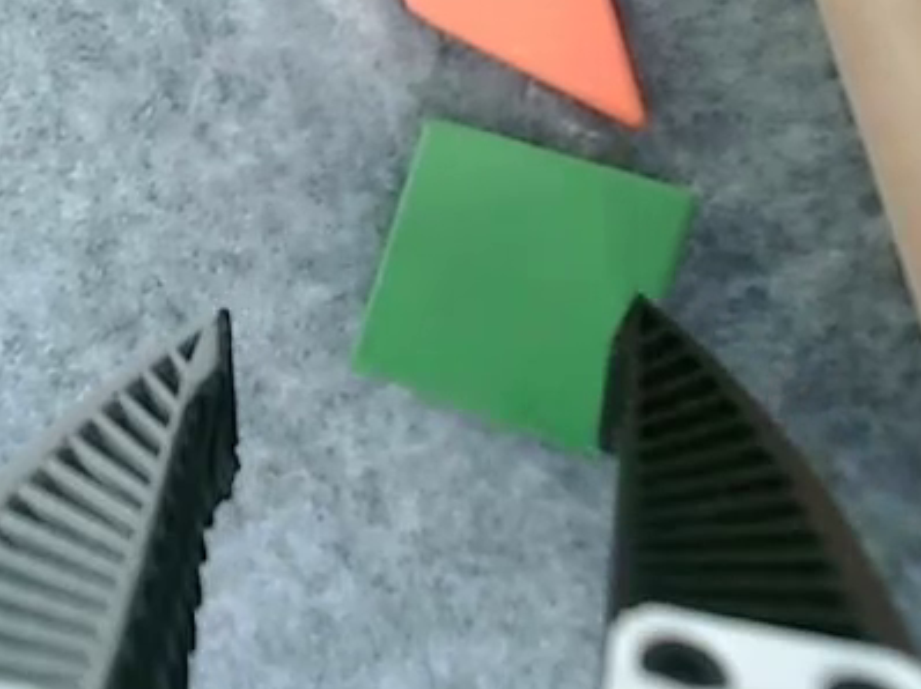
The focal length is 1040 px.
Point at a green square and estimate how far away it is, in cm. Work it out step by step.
Location: (524, 246)
Edge pixels: (481, 414), (563, 156)
Size in the image = √((563 - 481)² + (414 - 156)²) = 271 px
Actual size ≈ 3.5 cm
Distance from the camera = focal length · actual size / size in the image = 1040 · 3.5 / 271 = 13.4 cm
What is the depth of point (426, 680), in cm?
14.6
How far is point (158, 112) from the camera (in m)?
0.158
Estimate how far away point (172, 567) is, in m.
0.091
